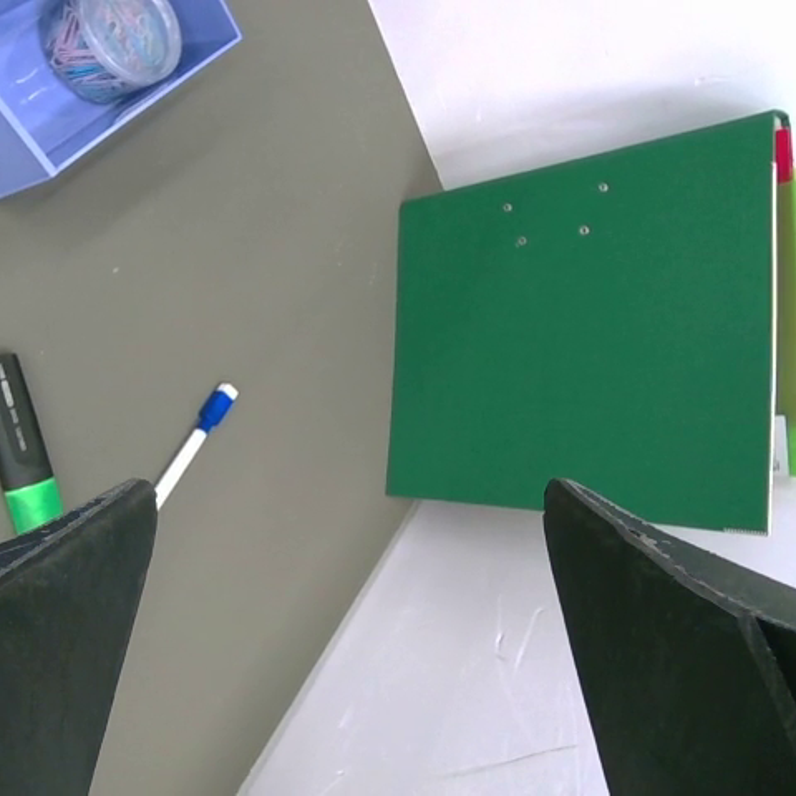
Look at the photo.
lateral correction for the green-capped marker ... Left
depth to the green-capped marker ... 14.0 inches
